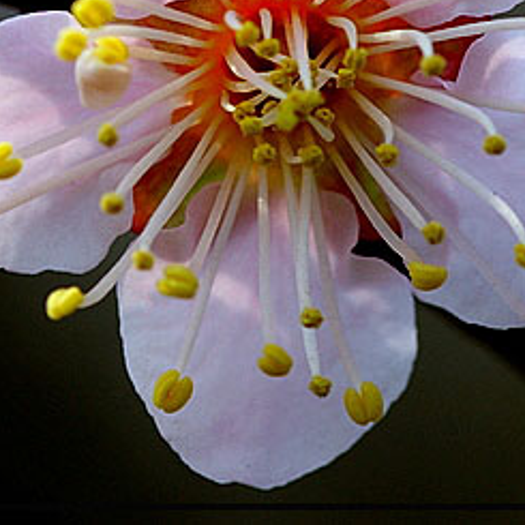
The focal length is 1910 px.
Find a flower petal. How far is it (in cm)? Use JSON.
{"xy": [232, 348], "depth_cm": 6.6}
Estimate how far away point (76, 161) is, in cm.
6.6
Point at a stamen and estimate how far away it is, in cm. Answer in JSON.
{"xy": [301, 266], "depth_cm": 6.5}
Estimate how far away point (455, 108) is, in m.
0.065
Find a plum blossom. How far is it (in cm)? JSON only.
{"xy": [286, 86], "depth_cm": 6.8}
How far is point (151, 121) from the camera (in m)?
0.068
